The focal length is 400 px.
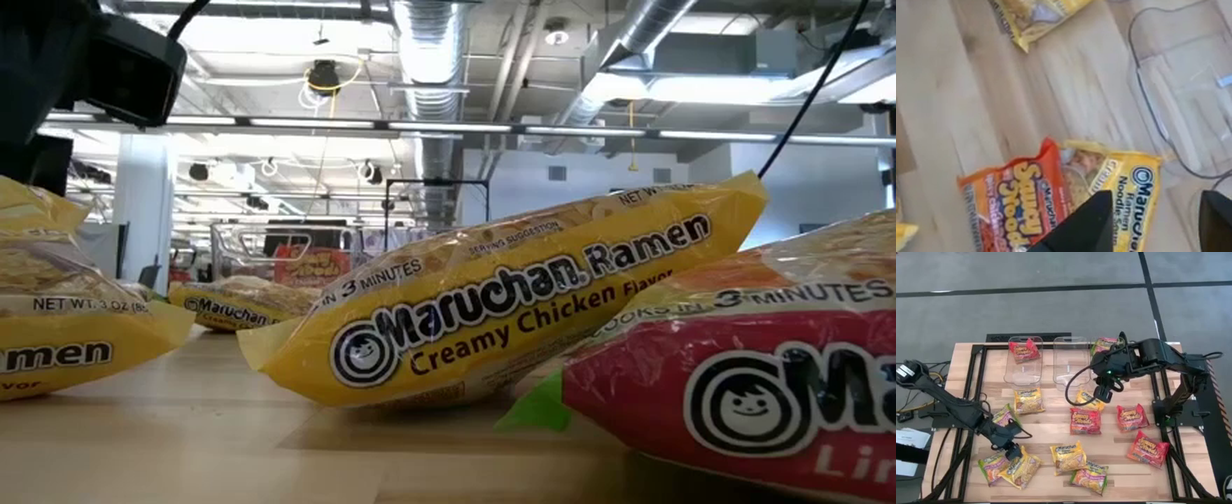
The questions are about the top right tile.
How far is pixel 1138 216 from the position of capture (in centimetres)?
39.4

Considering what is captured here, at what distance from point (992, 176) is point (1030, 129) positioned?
73mm

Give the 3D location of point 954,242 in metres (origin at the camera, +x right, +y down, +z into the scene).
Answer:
(-0.112, 0.122, 0.433)

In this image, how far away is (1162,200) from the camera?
0.436 meters

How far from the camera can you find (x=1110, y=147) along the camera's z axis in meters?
0.451

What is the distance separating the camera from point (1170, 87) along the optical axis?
1.523 feet

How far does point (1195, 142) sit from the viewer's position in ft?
1.472

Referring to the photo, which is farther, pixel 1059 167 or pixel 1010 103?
pixel 1010 103

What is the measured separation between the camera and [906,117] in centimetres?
46.4

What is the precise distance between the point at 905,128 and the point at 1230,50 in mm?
386

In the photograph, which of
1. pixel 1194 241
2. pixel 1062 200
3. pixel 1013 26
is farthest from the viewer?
pixel 1013 26

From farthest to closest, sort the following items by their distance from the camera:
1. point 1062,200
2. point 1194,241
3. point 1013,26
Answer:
point 1013,26
point 1194,241
point 1062,200

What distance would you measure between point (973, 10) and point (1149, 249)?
33.9 cm

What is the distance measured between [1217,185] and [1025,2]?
11.65 inches

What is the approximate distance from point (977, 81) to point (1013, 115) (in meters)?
0.056

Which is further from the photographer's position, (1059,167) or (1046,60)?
(1046,60)

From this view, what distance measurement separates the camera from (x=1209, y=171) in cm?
44.1

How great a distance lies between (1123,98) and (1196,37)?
12.1 centimetres

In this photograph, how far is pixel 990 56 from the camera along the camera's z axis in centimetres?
47.7

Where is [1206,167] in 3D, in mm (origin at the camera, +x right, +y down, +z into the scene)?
(164, 47, 442)

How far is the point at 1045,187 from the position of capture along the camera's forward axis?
0.380 metres

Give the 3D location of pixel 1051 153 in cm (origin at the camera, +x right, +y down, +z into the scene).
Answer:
(-1.1, 2.6, 39.0)
